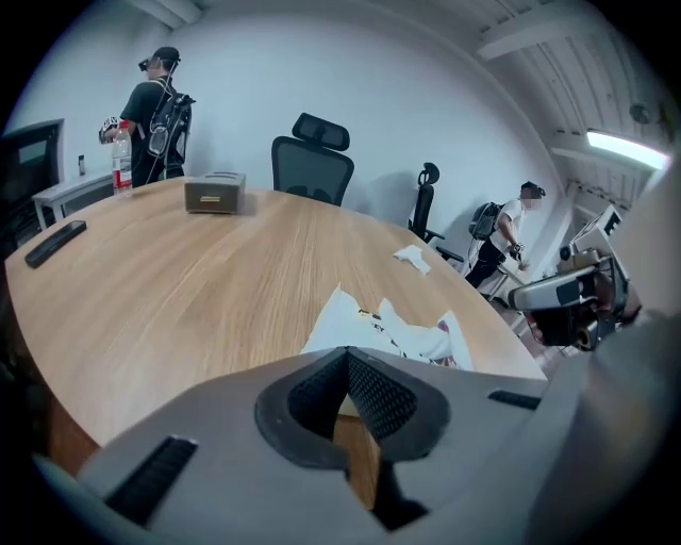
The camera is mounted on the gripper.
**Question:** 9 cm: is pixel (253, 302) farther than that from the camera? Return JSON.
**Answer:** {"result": true}

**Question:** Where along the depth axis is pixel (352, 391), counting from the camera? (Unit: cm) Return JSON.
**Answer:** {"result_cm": 8.9}

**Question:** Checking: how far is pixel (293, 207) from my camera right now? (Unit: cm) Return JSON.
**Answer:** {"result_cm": 49.1}

